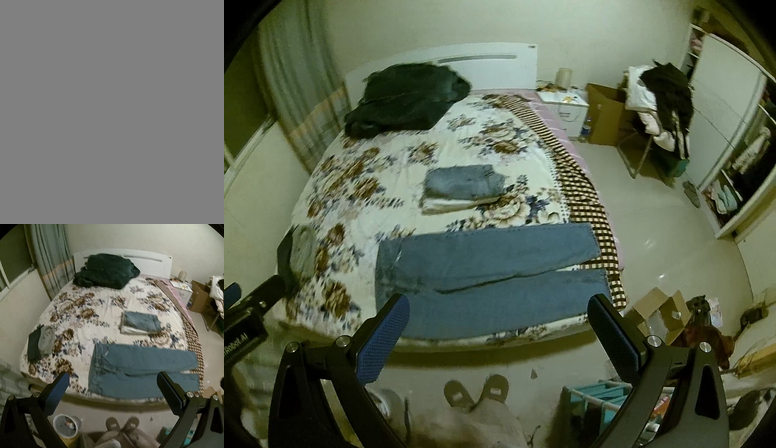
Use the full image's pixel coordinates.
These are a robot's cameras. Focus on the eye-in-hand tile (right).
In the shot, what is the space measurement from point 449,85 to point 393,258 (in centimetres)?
185.3

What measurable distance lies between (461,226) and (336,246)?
0.826 m

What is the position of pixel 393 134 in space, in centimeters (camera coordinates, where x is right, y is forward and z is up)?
(-97.7, 160.5, 93.9)

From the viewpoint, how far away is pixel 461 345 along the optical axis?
0.905m

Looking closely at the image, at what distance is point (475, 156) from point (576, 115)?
1711 mm

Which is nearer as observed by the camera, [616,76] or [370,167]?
[370,167]

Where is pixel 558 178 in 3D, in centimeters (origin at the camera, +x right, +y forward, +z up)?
(38.6, 131.6, 37.8)

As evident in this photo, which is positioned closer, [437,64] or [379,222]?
[379,222]

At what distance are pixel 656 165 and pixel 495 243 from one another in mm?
3044

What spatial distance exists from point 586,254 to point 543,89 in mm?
2346

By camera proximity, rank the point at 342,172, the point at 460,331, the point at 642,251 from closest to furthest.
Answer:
1. the point at 460,331
2. the point at 342,172
3. the point at 642,251

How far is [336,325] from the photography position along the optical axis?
0.825m

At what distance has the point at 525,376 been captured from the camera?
133.9cm

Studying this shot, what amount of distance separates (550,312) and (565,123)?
237.8 centimetres

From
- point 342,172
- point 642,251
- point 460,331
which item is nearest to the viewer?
point 460,331

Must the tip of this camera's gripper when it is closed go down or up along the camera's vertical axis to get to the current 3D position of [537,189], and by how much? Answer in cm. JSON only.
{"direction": "up", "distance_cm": 32.8}

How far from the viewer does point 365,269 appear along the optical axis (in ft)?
3.268

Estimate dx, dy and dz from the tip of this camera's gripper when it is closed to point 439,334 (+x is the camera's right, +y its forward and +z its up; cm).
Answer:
(-28.0, 75.6, -42.6)

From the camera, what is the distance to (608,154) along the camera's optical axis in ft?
8.495

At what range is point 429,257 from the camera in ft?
3.461

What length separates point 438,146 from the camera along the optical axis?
1.502m

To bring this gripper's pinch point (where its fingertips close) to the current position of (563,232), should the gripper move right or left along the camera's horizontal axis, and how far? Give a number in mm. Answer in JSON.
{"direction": "right", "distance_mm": 349}

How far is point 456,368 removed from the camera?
1334 mm

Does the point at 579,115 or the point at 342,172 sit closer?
the point at 342,172

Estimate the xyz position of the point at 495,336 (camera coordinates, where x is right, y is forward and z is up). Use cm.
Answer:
(-1.9, 91.5, -47.4)

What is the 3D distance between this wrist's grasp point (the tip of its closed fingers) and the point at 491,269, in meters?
0.909

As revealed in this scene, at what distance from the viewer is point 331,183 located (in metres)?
1.279
